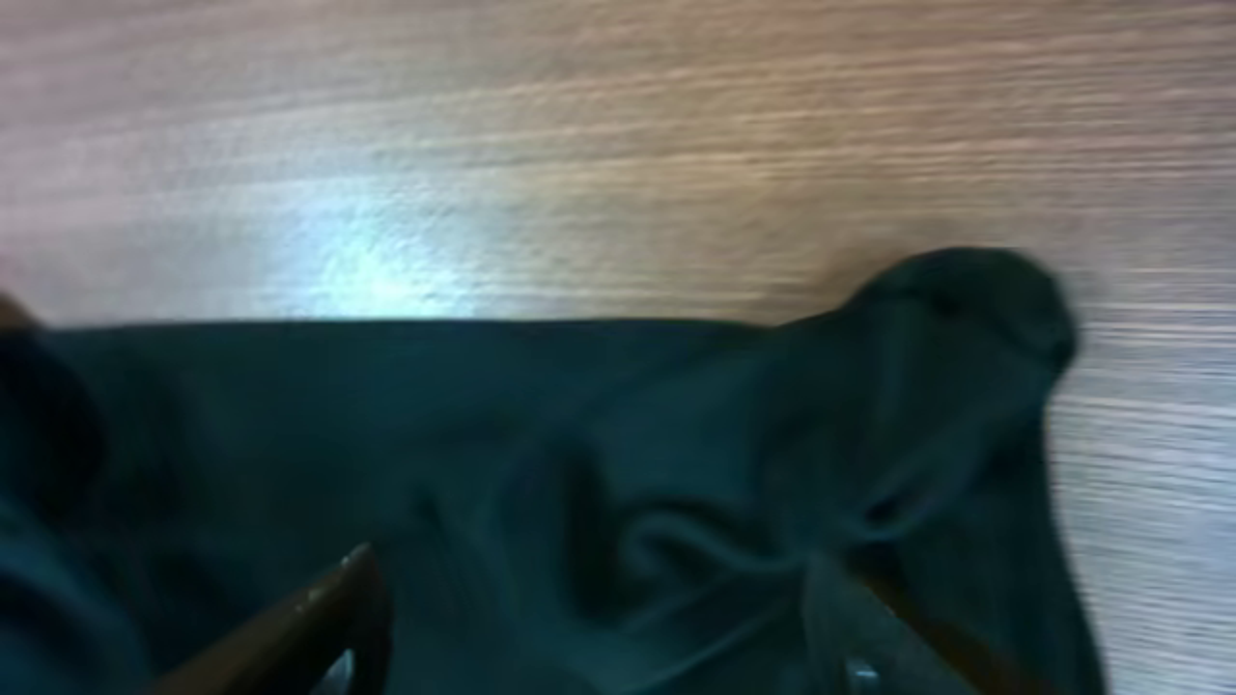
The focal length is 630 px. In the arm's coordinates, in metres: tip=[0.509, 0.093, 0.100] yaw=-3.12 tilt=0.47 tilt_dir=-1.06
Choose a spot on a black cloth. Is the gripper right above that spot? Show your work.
Black cloth: at (638, 491)
Going straight down, the gripper lands at: (690, 453)
Error right in the picture: about -0.017 m
Error up in the picture: about -0.013 m
Picture right, in the arm's axes = (cos(yaw), sin(yaw)) = (cos(-3.12), sin(-3.12)) = (-1.000, -0.022)
Picture up, in the arm's axes = (-sin(yaw), cos(yaw)) = (0.022, -1.000)
Move = error right * picture right + error up * picture up = -0.017 * (-1.000, -0.022) + (-0.013) * (0.022, -1.000) = (0.017, 0.013) m
Target = tip + move = (0.509, 0.093) + (0.017, 0.013) = (0.526, 0.106) m
Length of the move = sqrt(0.017^2 + 0.013^2) = 0.021 m
Lined up (within 0.02 m)? 0.021 >= 0.02, so no
